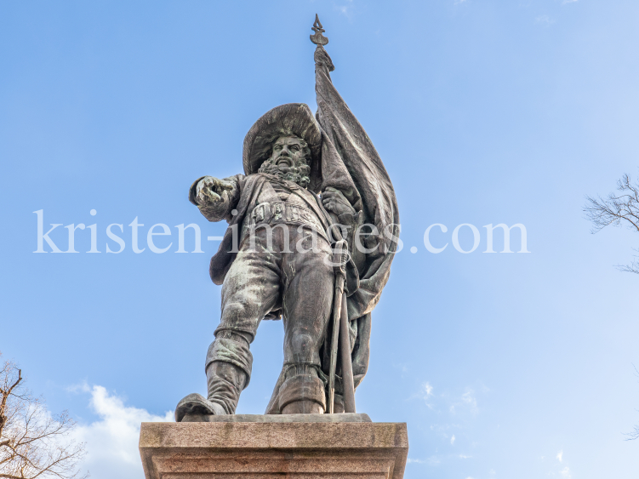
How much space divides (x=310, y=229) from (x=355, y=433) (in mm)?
1895

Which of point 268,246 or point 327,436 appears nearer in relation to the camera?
point 327,436

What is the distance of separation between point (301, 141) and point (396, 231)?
1.07m

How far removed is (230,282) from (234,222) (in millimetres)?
749

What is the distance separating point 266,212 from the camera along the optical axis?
204 inches

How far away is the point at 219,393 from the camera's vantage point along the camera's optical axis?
13.1 feet

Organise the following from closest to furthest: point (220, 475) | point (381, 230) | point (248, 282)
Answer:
point (220, 475) → point (248, 282) → point (381, 230)

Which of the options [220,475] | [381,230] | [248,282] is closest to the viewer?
[220,475]

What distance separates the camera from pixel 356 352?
5.40 metres

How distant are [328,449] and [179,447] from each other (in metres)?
0.69

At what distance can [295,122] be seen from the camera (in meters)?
6.04

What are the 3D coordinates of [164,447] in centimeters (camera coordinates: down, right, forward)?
(95, -71, 339)

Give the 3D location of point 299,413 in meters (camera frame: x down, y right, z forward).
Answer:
(0.94, -0.11, 4.04)

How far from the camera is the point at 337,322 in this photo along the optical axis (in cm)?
479

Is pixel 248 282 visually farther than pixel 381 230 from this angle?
No

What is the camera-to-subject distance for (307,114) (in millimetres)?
6058

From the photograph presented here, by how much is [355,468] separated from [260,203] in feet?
7.58

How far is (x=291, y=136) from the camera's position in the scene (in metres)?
6.10

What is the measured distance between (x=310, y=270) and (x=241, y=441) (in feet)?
5.25

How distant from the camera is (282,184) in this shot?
18.3ft

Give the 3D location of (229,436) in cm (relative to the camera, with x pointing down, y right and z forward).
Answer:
(92, -42, 348)

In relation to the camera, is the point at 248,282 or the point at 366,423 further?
the point at 248,282

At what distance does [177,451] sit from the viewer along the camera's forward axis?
3.42 meters
